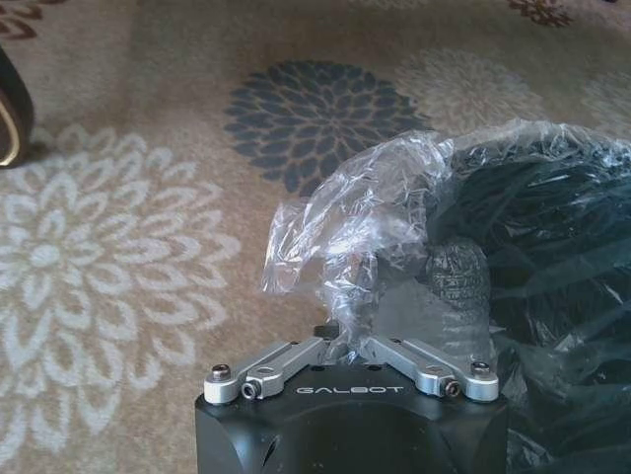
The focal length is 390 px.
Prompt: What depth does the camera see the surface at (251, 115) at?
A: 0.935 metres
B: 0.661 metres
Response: B

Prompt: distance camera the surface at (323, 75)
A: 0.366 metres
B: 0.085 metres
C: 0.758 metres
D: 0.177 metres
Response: C

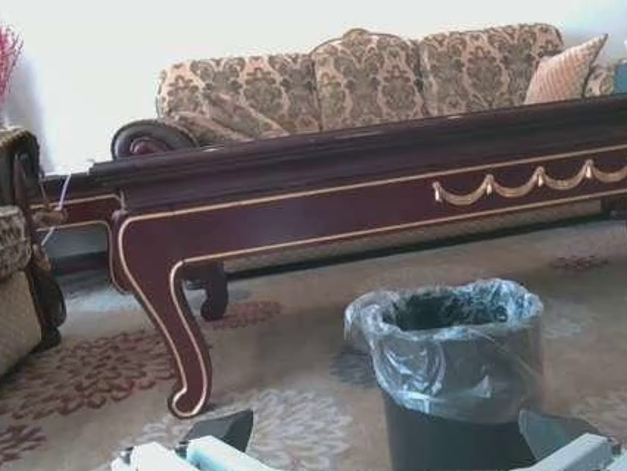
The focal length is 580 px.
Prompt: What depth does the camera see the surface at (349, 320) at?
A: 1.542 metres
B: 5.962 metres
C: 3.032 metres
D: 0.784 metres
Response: D

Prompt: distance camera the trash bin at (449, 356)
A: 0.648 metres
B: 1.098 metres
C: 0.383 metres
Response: A

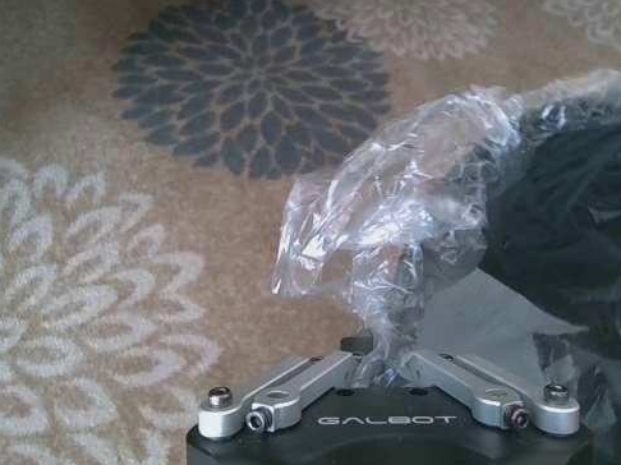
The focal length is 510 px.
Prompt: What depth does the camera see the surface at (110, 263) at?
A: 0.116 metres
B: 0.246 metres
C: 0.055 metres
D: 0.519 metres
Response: D

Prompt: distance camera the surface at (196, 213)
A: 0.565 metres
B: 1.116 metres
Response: A

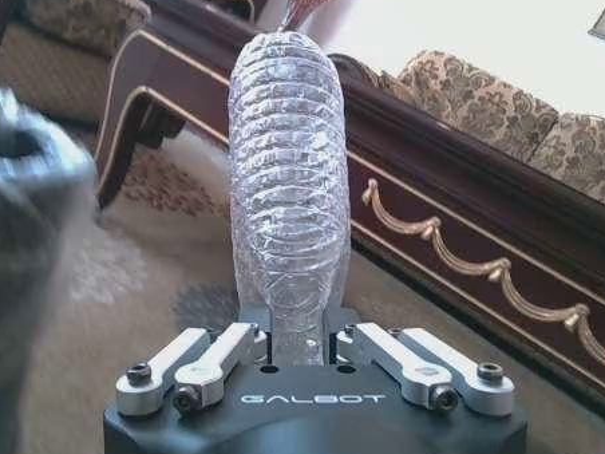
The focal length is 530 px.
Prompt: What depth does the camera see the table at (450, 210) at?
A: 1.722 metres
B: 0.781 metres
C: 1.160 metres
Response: B

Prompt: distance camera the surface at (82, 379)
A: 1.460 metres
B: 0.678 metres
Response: B

